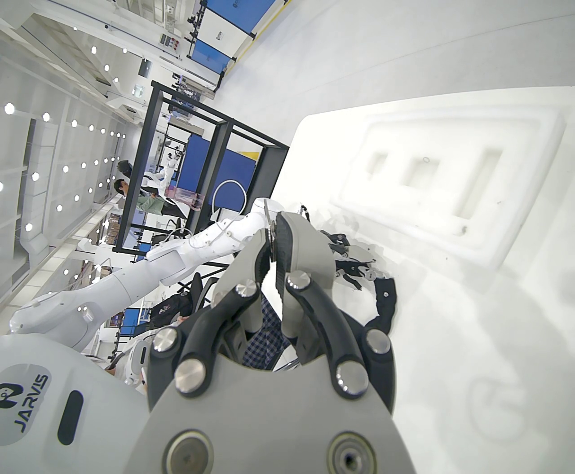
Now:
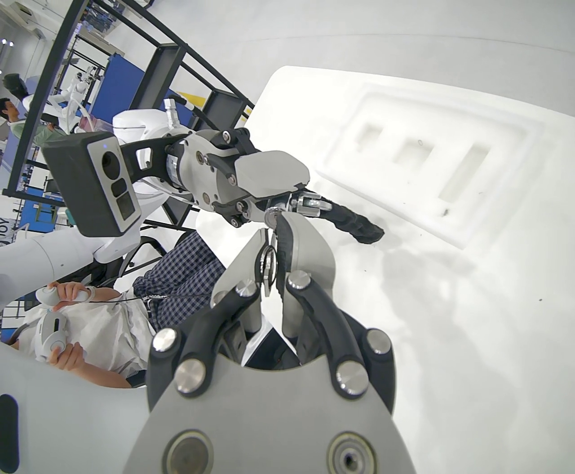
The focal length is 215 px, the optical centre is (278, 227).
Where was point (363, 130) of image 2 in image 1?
[372, 159]
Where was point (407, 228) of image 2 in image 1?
[430, 251]
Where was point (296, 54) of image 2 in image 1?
[334, 96]
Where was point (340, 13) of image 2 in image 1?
[369, 48]
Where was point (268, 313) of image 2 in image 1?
hidden
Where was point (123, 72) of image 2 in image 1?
[197, 146]
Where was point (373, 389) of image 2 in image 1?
on the gripper
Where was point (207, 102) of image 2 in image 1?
[260, 156]
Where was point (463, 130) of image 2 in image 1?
[470, 137]
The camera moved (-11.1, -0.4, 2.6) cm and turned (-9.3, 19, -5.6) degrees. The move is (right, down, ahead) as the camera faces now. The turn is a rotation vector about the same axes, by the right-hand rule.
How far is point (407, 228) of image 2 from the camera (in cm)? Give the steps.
Same point in image 1: (430, 251)
Lens distortion: too large to triangulate
Depth by eye ~ 37.6 cm
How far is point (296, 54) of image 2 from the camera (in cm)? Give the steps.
Same point in image 1: (334, 96)
Lens distortion: too large to triangulate
Depth by eye ~ 149.4 cm
